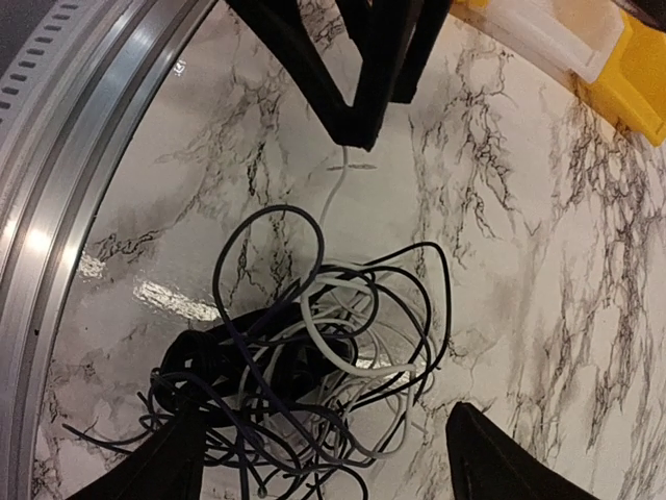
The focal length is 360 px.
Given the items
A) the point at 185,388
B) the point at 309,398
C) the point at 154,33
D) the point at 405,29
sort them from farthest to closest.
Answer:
1. the point at 154,33
2. the point at 309,398
3. the point at 185,388
4. the point at 405,29

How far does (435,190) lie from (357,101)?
0.113m

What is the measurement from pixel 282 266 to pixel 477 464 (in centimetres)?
13.0

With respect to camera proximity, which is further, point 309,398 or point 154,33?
point 154,33

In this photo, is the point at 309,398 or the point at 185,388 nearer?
the point at 185,388

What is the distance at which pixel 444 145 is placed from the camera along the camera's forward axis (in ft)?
0.700

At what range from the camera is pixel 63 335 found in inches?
5.85

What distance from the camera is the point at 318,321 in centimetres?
17.2

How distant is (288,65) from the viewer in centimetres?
10.5

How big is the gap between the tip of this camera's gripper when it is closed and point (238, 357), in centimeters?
7.0

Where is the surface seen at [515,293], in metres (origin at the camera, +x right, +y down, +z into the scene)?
(0.124, 0.030, 0.209)

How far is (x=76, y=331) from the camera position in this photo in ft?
0.495

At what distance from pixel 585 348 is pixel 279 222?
0.244 m

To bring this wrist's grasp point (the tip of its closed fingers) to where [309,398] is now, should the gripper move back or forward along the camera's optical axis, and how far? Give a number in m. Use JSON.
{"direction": "forward", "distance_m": 0.070}

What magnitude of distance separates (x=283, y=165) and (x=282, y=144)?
0.012 meters

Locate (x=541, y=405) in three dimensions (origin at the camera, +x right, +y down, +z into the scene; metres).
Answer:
(0.151, 0.110, 0.202)

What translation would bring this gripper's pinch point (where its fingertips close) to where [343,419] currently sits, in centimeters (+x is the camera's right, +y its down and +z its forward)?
(0.9, 3.5, 7.5)

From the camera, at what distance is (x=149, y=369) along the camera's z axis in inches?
6.18

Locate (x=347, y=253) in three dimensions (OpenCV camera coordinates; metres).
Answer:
(0.012, 0.003, 0.188)

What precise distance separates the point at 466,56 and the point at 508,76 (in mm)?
41

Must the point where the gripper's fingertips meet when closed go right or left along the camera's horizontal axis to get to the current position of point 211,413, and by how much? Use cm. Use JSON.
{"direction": "left", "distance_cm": 5.2}

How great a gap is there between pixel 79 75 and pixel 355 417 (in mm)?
260

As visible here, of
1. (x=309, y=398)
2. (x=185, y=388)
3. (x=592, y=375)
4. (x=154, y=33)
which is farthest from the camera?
(x=592, y=375)

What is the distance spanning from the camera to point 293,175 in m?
0.188

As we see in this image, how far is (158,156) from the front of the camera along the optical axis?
0.174m

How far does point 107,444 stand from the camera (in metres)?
0.144
